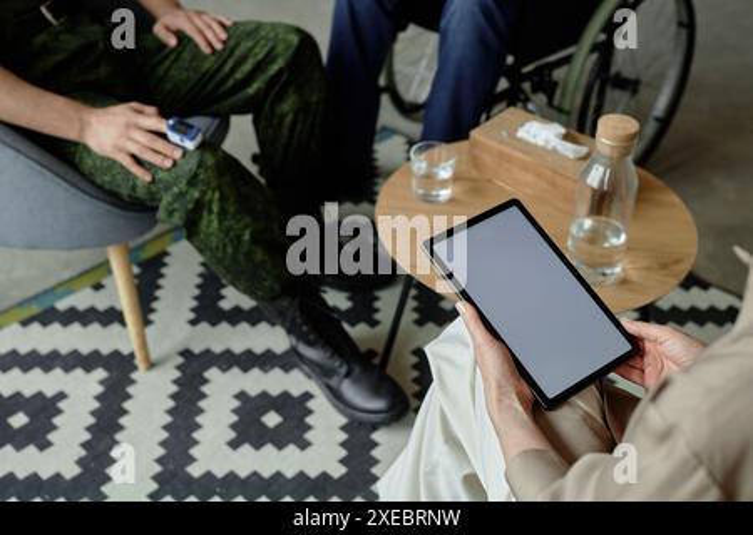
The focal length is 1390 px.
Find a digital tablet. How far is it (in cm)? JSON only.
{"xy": [532, 301], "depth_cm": 167.8}
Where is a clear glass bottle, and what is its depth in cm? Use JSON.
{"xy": [604, 203], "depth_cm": 201.4}
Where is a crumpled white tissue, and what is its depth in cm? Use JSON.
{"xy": [551, 137], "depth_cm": 213.0}
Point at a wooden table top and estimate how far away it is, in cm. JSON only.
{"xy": [484, 193], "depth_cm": 211.2}
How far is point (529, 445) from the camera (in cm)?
152.4
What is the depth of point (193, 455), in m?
2.157
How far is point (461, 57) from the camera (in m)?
2.417
